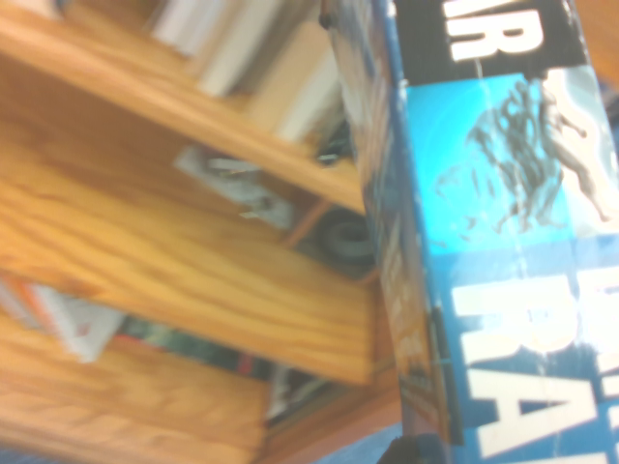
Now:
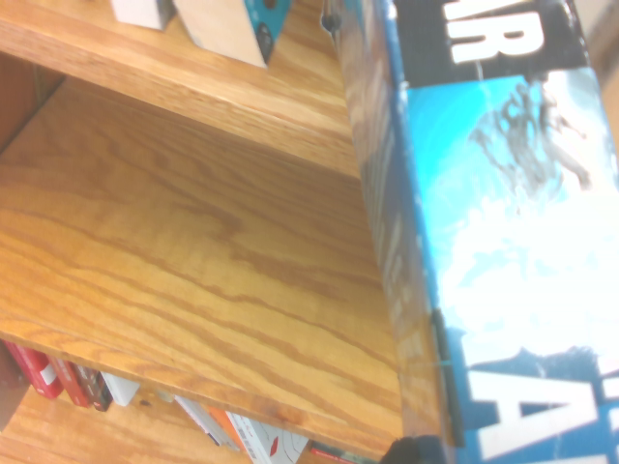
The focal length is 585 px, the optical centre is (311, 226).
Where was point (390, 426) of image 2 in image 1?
[169, 299]
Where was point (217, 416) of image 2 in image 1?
[26, 304]
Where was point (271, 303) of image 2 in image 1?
[75, 202]
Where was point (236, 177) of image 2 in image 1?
[48, 92]
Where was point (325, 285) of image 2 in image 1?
[125, 191]
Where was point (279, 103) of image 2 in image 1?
[67, 45]
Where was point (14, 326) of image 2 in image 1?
out of view
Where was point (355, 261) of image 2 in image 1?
[154, 174]
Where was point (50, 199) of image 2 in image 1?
out of view
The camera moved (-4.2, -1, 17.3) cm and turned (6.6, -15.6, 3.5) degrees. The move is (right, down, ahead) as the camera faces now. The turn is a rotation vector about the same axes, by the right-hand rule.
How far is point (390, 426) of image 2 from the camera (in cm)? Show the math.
In image 1: (169, 299)
Lens distortion: small
With the camera's turn undone = (169, 299) rotated by (-6.6, 15.6, -3.5) degrees = (337, 370)
Disparity in y = 370 - 426 = -56 px
Pixels from centre = 370 - 226 = 144 px
Depth = (focal length · move down - pixels from centre · move ahead) / disparity = (585 · (-1) - 144 · 17.3) / (-56) = (-585 - 2491.2) / (-56) = -3076.2 / (-56) = 54.9 cm
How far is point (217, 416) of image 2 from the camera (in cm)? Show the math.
In image 1: (26, 304)
Lens distortion: small
With the camera's turn undone = (26, 304) rotated by (-6.6, 15.6, -3.5) degrees = (207, 376)
Disparity in y = 376 - 416 = -40 px
Pixels from centre = 376 - 226 = 150 px
Depth = (focal length · move down - pixels from centre · move ahead) / disparity = (585 · (-1) - 150 · 17.3) / (-40) = (-585 - 2595) / (-40) = -3180 / (-40) = 79.5 cm
